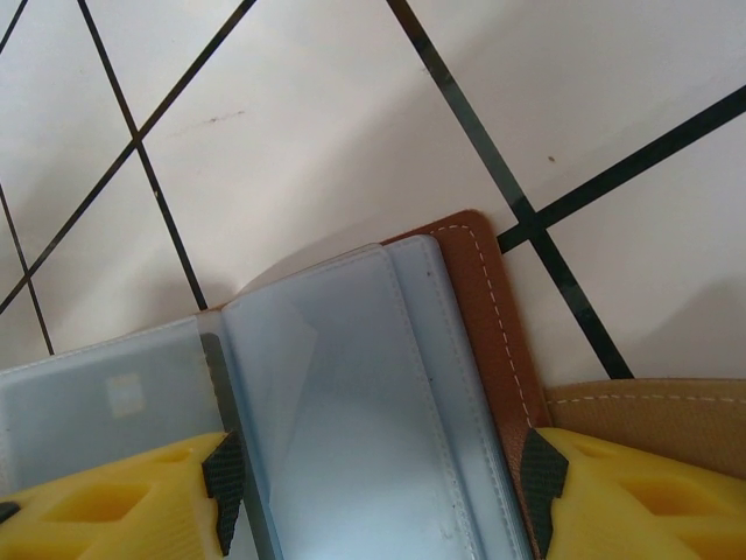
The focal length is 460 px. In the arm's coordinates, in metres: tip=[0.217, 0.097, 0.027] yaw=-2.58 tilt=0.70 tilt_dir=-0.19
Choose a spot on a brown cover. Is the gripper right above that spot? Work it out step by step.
Brown cover: pixel (464, 236)
Spot straight below the gripper: (405, 440)
Error right in the image ≈ 0.012 m
Error up in the image ≈ 0.044 m
Image right, in the arm's axes = (cos(yaw), sin(yaw)) = (cos(-2.58), sin(-2.58)) = (-0.846, -0.533)
Image up, in the arm's axes = (-sin(yaw), cos(yaw)) = (0.533, -0.846)
Move = error right × image right + error up × image up = 0.012 × (-0.846, -0.533) + 0.044 × (0.533, -0.846) = (0.013, -0.044) m
Goal = tip + move = (0.217, 0.097) + (0.013, -0.044) = (0.230, 0.053) m
Distance to move = √(0.013² + (-0.044)²) = 0.046 m
Lined up (within 0.02 m)? 0.046 ≥ 0.02, so no
